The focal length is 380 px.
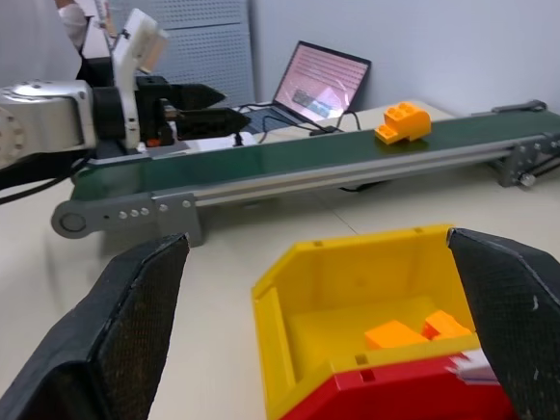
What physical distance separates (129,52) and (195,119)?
99 mm

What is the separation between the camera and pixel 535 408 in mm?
68

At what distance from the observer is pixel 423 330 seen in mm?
288

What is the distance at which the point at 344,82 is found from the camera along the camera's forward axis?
107.0 centimetres

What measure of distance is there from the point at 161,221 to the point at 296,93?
0.969m

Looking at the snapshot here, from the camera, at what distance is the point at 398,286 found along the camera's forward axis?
1.107ft

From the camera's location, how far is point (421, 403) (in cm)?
21.2

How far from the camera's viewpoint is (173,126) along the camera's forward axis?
0.374 metres

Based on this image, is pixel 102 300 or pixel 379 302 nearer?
pixel 102 300

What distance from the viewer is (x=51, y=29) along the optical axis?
817mm

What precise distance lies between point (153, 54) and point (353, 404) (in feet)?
1.015

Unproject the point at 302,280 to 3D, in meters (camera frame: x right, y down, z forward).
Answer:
(0.018, 0.059, 0.318)

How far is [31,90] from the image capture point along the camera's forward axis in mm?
317

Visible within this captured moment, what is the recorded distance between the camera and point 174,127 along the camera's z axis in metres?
0.374

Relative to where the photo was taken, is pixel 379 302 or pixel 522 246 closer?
pixel 522 246

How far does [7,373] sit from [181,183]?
0.224m

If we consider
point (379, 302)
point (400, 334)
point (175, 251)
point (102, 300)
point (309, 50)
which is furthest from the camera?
point (309, 50)

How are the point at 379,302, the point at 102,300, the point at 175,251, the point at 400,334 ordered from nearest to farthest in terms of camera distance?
the point at 102,300 < the point at 175,251 < the point at 400,334 < the point at 379,302

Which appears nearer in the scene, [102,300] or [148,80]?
[102,300]

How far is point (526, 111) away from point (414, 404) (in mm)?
547

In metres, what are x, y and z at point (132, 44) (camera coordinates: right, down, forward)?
(-0.123, -0.138, 0.314)

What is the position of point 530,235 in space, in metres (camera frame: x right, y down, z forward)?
(0.290, 0.030, 0.436)

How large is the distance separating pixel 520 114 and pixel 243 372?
55.3cm
